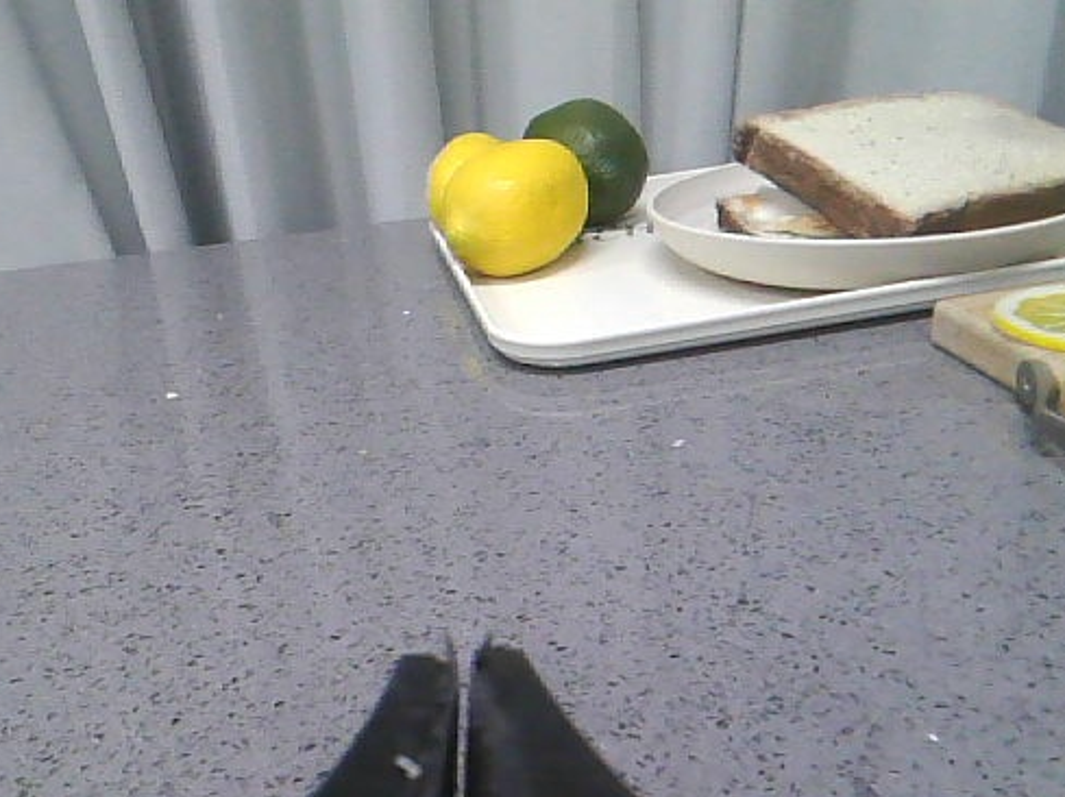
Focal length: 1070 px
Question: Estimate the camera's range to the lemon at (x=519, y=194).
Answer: 50.5cm.

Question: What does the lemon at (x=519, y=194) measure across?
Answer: 7.1cm.

